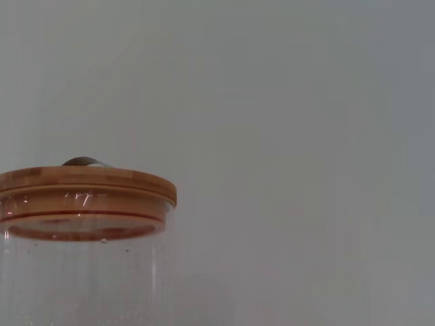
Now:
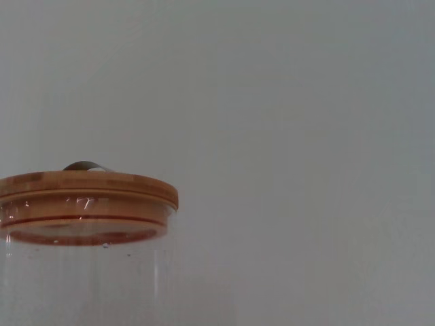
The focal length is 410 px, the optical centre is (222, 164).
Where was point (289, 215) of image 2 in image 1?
[287, 213]
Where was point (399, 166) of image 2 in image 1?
[397, 165]
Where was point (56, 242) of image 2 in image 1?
[54, 237]
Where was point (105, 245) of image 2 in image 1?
[103, 240]
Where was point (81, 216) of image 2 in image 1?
[80, 212]
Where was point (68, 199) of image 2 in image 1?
[67, 194]
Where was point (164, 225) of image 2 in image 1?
[162, 221]
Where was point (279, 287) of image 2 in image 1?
[276, 284]
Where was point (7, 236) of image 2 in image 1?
[6, 231]
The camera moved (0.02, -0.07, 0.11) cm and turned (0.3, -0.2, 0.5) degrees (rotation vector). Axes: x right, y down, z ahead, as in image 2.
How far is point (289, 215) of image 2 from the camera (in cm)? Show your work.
Match in image 1: (287, 213)
Lens distortion: small
With the camera's turn undone = (287, 213) rotated by (-0.3, 0.2, -0.5) degrees = (289, 215)
Shift in x = 289 − 289 = 0 px, too small to triangulate
Depth ≈ 44.0 cm
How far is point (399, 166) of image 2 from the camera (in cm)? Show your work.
Match in image 1: (397, 165)
Lens distortion: small
With the camera's turn undone = (397, 165) rotated by (-0.3, 0.2, -0.5) degrees = (399, 166)
Shift in x = 399 − 399 = 0 px, too small to triangulate
Depth ≈ 42.9 cm
